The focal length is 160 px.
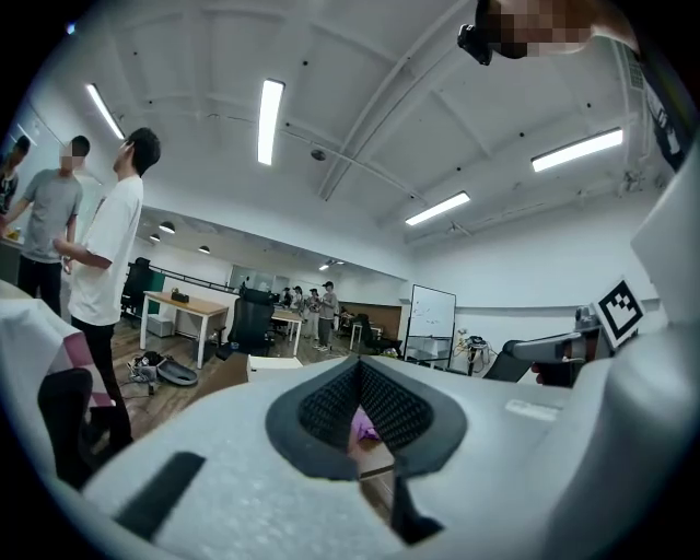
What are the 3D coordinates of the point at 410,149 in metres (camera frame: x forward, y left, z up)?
(2.088, -0.831, 1.948)

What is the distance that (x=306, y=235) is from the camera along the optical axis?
3.289 meters

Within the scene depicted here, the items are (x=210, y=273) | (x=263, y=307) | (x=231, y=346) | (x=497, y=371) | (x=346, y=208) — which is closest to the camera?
(x=497, y=371)

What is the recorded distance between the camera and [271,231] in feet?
9.772

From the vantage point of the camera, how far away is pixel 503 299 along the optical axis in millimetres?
2374

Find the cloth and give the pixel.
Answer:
[363, 428]

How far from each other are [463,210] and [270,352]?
4714 mm

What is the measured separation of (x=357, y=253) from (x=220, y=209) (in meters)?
3.021

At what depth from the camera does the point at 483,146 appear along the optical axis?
1540mm

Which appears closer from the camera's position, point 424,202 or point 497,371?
point 497,371

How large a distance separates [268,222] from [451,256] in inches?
158.82

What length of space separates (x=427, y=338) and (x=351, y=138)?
3756mm

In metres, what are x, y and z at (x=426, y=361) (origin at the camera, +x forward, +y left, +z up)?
(2.766, -1.307, -1.588)

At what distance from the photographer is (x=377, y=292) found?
5.719 meters

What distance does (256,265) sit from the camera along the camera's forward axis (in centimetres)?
546.9

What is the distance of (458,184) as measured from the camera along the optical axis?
2.384 m

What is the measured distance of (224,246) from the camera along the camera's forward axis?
5463mm

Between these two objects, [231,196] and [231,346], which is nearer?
[231,346]
